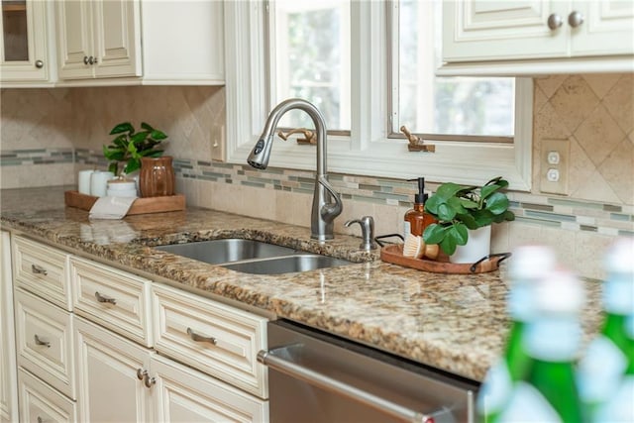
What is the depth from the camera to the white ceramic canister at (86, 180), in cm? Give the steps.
Edges: (87, 169), (84, 194)
Real span parallel to the image plane ≈ 9.8 cm
Span in the image = √((87 - 84)² + (194 - 169)²) = 25 px
Focal length ≈ 860 px
Depth = focal length × real span / span in the image = 860 × 9.8 / 25 = 337.1 cm
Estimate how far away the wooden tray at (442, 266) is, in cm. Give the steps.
Edges: (380, 256), (499, 265)
Real span parallel to the image plane ≈ 26.8 cm
Span in the image = √((499 - 380)² + (265 - 256)²) = 119 px
Depth = focal length × real span / span in the image = 860 × 26.8 / 119 = 193.7 cm
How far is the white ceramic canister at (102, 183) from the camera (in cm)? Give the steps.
Edges: (100, 170), (100, 197)
Real span parallel to the image plane ≈ 10.1 cm
Span in the image = 197 - 170 = 27 px
Depth = focal length × real span / span in the image = 860 × 10.1 / 27 = 321.7 cm
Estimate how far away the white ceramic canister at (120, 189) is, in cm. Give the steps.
Edges: (107, 187), (137, 189)
Real span parallel to the image plane ≈ 11.0 cm
Span in the image = √((137 - 107)² + (189 - 187)²) = 30 px
Depth = focal length × real span / span in the image = 860 × 11.0 / 30 = 315.3 cm
